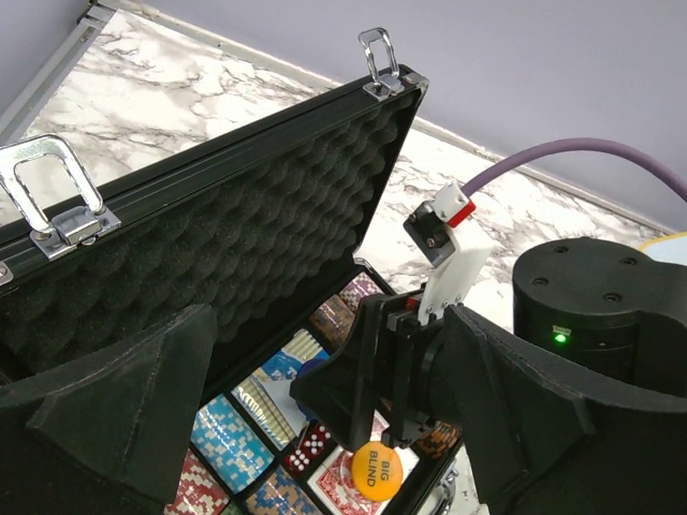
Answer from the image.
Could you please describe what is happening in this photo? An open black case with a foam-lined lid holds poker chips, dice, playing cards and a round marker reading BIG BLIND. A black robot arm with a cable attached is reaching into the case. The dark fingers of another gripper frame the view at the bottom.
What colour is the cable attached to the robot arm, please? Purple
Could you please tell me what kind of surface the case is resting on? It is resting on a white surface with a grey marble pattern.
Which one is farther, camera-wise: the orange BIG BLIND button @ (376,470) or pixel (418,160)? Tell me briefly. Pixel (418,160).
Compared with pixel (625,184), is pixel (291,126) closer to the camera? yep
